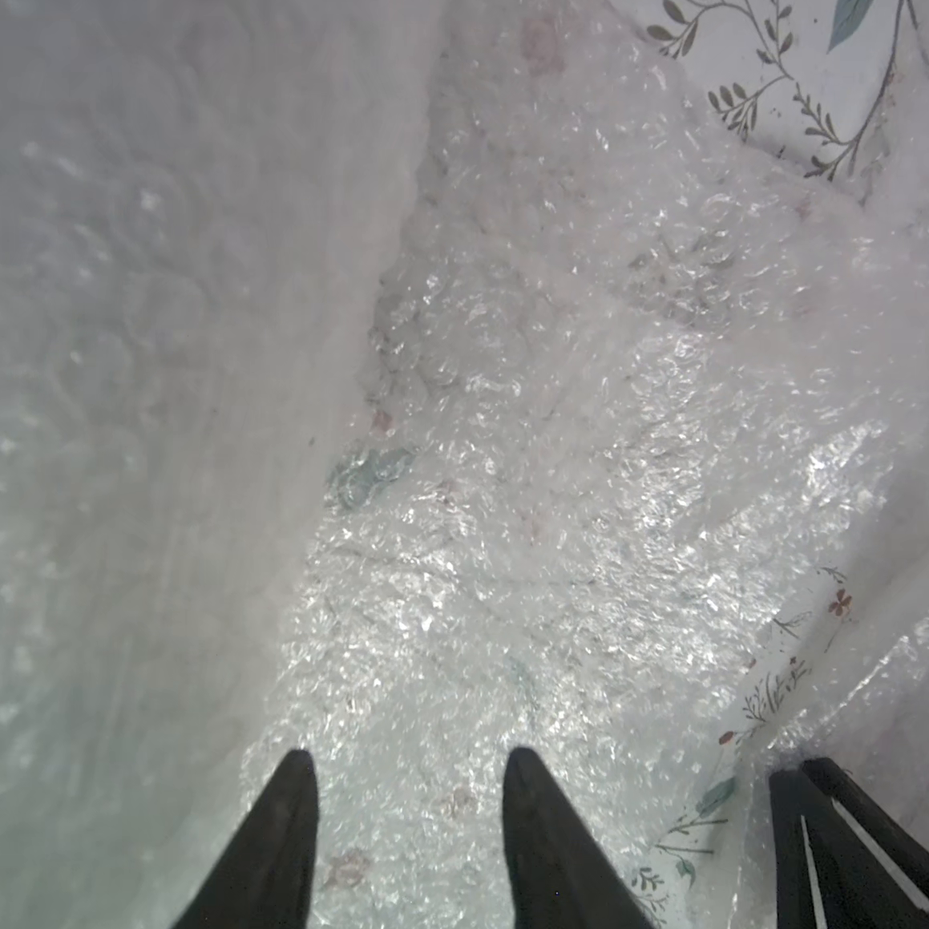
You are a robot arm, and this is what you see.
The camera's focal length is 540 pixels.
1. In the direction the gripper is pointing, how far off is the bubble wrap at (x=560, y=496)? Report lengths in metres.
0.088 m
2. Compute the x-y correction (end-effector frame, no approach) needed to point the gripper at the bubble wrap at (x=560, y=496). Report lengths in metres.
Right by 0.045 m, up by 0.004 m
